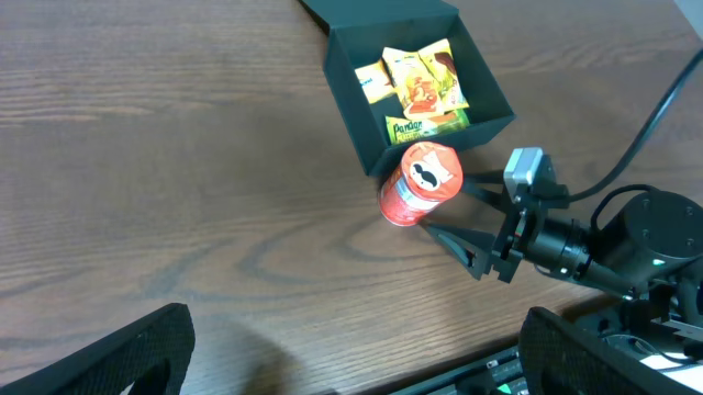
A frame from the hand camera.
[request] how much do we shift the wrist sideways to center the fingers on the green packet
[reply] Right 7.1 cm.
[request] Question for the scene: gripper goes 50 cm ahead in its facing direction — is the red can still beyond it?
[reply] No.
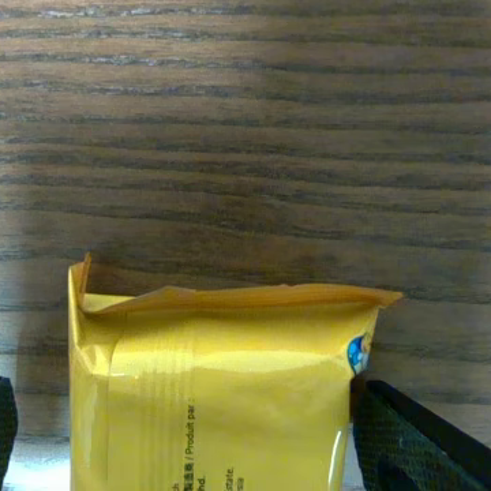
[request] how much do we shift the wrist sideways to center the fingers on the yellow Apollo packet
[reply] Right 0.6 cm.
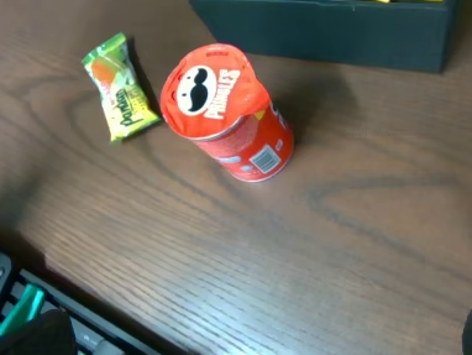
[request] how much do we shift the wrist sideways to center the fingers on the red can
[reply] Left 2.8 cm.
